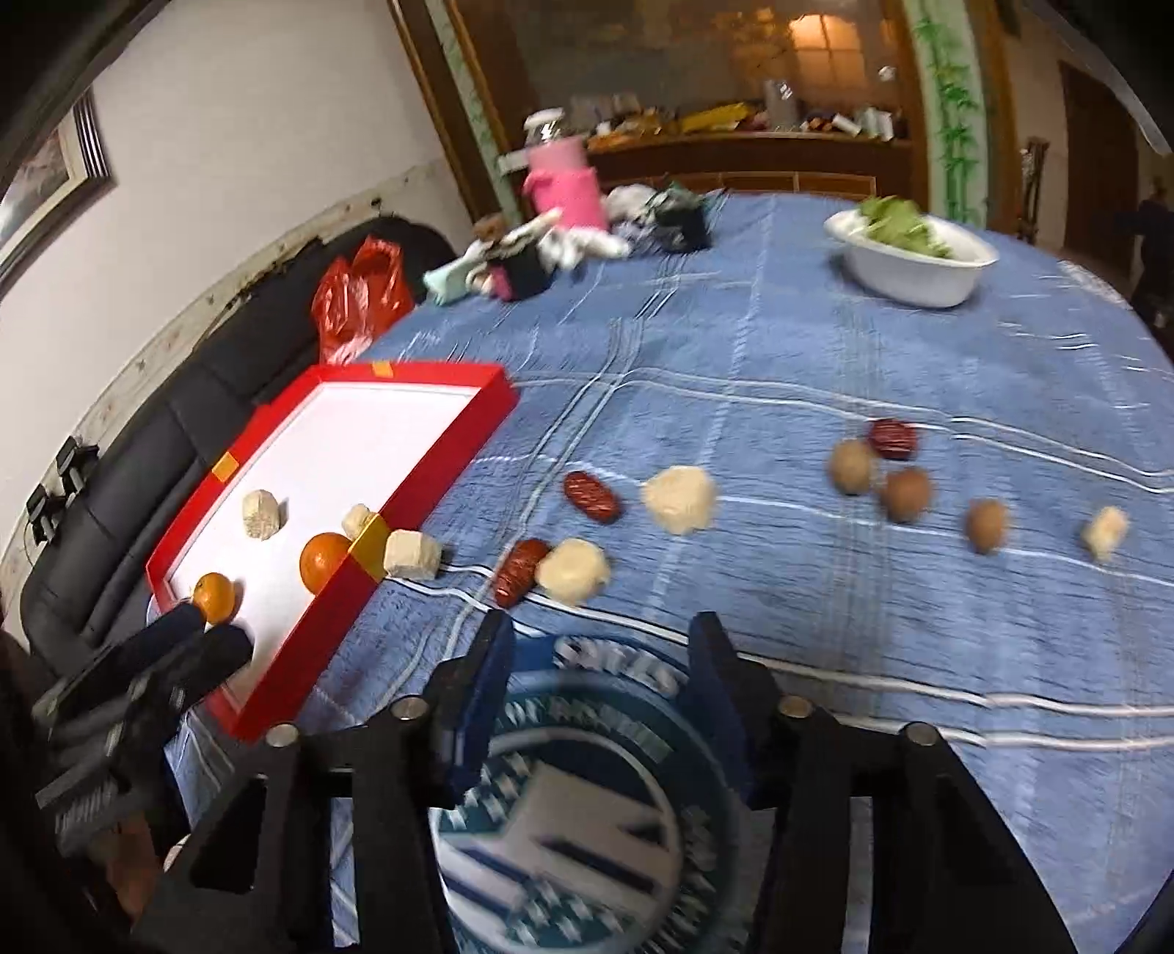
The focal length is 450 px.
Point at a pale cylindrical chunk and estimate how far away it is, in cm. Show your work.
Pixel: (679, 498)
Edge pixels: (653, 517), (713, 481)
Apparent span = √((713 − 653)² + (517 − 481)²) = 70 px
Physical span ≈ 2.9 cm
Distance from the camera = focal length × physical span ÷ apparent span = 450 × 2.9 ÷ 70 = 18.6 cm
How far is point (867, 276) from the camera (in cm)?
27.8
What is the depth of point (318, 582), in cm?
18.5
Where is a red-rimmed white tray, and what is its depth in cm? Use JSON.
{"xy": [381, 432], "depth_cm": 29.9}
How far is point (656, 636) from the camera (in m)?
0.157
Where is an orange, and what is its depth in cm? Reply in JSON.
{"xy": [323, 555], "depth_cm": 18.8}
